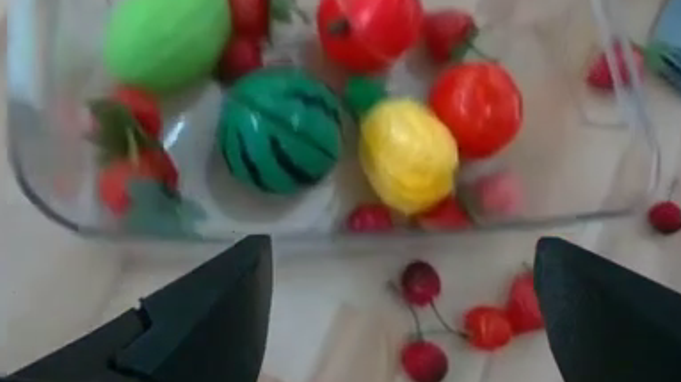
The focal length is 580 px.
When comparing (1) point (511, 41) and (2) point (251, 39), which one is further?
(1) point (511, 41)

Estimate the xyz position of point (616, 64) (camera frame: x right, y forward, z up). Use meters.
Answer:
(0.198, 0.402, 0.090)

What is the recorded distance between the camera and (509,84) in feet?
1.03

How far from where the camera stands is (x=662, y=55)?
0.41 meters

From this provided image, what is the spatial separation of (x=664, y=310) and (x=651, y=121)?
376mm

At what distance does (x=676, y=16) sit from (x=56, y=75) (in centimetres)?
42.6

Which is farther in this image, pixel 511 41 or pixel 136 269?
pixel 511 41

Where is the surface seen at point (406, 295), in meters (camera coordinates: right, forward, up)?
(0.035, 0.304, -0.055)

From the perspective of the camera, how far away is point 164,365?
62 mm

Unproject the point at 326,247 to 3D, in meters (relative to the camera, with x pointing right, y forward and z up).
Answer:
(-0.007, 0.303, -0.029)

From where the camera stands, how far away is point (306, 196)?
307 mm

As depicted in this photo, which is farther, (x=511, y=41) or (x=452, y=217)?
(x=511, y=41)

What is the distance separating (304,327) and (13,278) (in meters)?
0.13

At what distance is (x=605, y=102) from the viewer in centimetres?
39.2

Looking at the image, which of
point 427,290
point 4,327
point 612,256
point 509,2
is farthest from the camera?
point 509,2

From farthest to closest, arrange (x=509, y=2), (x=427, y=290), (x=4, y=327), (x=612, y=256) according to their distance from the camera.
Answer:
(x=509, y=2) > (x=612, y=256) > (x=427, y=290) > (x=4, y=327)

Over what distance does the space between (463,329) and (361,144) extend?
11.4cm

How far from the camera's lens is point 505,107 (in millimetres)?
308

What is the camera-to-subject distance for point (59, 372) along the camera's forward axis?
0.06m

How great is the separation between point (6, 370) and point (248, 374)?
8.17 inches

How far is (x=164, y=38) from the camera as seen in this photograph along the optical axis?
26.1 centimetres

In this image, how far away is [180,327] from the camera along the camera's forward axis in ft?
0.23
